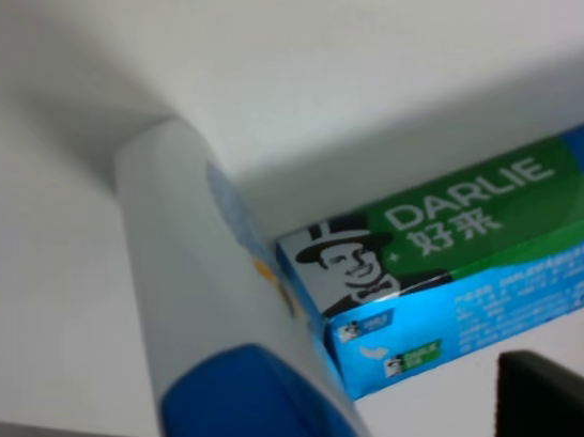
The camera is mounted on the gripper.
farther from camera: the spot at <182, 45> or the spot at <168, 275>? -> spot at <182, 45>
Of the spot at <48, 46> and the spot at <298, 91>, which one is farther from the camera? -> spot at <298, 91>
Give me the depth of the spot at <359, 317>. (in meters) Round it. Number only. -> 0.22
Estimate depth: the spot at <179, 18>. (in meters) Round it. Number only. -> 0.20
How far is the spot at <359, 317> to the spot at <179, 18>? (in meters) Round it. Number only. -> 0.11
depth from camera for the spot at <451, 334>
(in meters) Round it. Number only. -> 0.23
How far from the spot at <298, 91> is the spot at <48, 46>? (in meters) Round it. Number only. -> 0.08
